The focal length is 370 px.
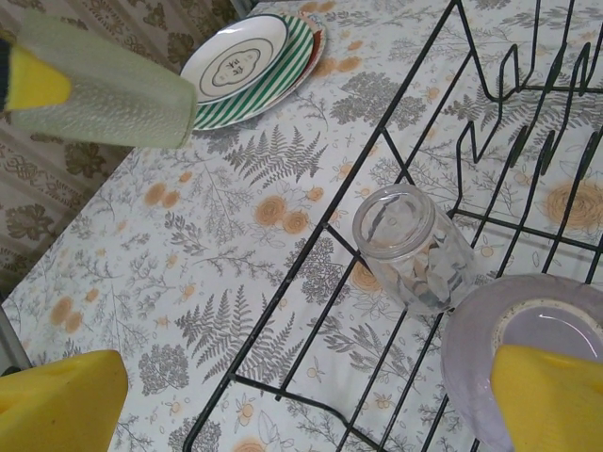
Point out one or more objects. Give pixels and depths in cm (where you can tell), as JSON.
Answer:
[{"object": "lilac bowl", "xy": [528, 340]}, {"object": "clear glass tumbler", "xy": [410, 245]}, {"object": "green-striped plate", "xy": [294, 63], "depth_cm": 52.4}]

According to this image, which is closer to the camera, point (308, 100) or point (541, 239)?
point (541, 239)

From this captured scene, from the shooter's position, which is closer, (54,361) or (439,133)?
(439,133)

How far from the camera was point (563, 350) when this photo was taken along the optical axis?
174 millimetres

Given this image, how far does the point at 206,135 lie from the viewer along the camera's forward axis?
562 mm

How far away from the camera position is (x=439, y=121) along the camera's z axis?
39.1 centimetres

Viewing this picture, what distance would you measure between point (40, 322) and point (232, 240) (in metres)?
0.315

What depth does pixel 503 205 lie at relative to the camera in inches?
12.48

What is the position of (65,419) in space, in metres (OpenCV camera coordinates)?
(-0.047, 0.038, 0.072)

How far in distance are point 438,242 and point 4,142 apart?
2.178ft

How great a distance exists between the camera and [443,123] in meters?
0.387

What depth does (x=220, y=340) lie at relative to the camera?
368 mm

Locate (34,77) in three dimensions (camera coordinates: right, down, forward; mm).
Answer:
(-154, -84, 207)

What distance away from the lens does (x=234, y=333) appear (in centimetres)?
36.6

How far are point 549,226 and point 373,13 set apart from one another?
16.19 inches

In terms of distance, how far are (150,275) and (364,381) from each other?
11.79 inches

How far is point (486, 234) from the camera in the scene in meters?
0.311

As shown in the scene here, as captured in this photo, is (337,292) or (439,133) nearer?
(337,292)
